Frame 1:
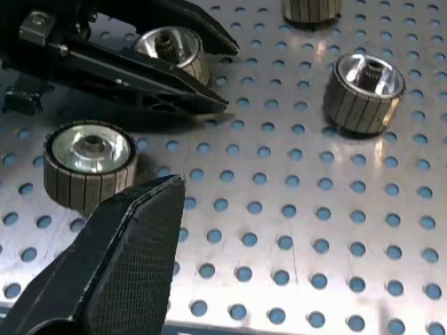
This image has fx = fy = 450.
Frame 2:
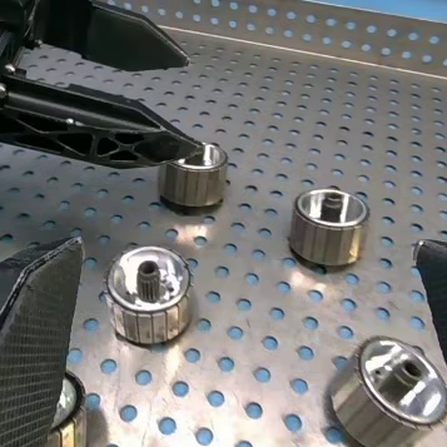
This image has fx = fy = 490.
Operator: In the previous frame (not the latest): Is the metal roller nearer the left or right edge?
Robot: Right
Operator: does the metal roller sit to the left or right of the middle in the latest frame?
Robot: Right
